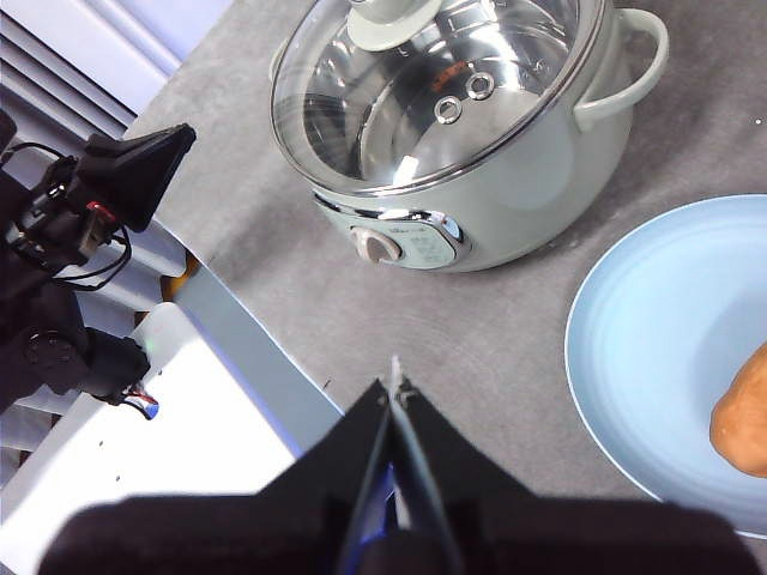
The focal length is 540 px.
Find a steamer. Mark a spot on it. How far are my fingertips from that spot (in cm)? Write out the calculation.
Where the fingertips would meet: pixel (392, 390), depth ≈ 13.4 cm
Steamer: pixel (481, 205), depth ≈ 33.3 cm
Forward = object depth - fingertip depth = 33.3 - 13.4 = 19.9 cm
Right of the fingertips ≈ 5.5 cm
Down from the fingertips ≈ -7.6 cm
Distance = √(forward² + right² + down²) = √(19.9² + 5.5² + (-7.6)²) = 22.0 cm
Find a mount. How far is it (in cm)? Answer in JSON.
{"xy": [119, 180], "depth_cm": 38.5}
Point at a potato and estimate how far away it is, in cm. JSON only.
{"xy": [743, 413], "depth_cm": 27.0}
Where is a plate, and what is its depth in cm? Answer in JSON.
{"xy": [647, 347], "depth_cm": 34.5}
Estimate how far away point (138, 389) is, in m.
0.63
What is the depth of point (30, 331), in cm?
42.0
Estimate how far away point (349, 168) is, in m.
0.44
